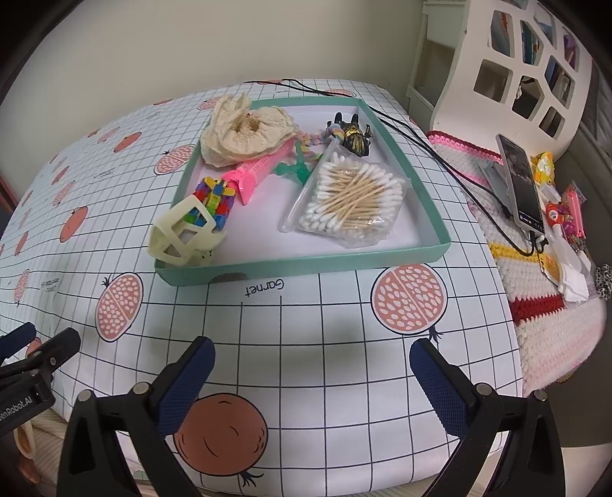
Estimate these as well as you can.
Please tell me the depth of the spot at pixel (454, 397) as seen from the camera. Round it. 0.06 m
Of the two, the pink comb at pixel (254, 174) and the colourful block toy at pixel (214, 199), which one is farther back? the pink comb
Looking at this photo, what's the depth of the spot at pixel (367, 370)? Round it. 0.15 m
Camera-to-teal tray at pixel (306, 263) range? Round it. 0.17 m
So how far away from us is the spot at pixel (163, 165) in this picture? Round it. 0.26 m
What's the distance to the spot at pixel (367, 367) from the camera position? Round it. 0.15 m
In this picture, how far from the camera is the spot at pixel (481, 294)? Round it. 0.18 m
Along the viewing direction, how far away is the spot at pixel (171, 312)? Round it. 0.16 m
